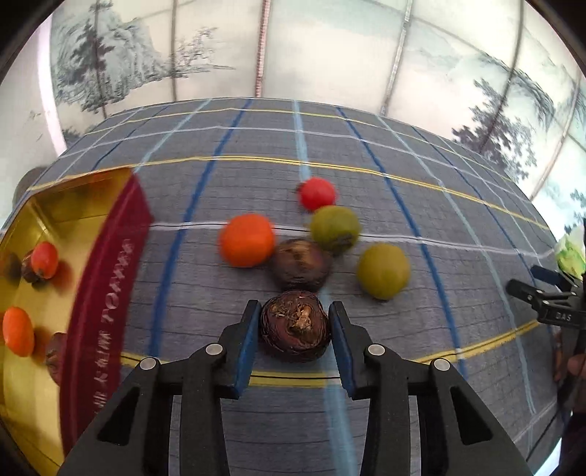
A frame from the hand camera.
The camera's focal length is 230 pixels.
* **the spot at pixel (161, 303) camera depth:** 12cm
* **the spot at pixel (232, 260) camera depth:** 13cm
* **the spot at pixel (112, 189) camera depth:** 14cm
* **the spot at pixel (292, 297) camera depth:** 11cm
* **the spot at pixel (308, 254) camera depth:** 13cm
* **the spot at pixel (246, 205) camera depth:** 19cm
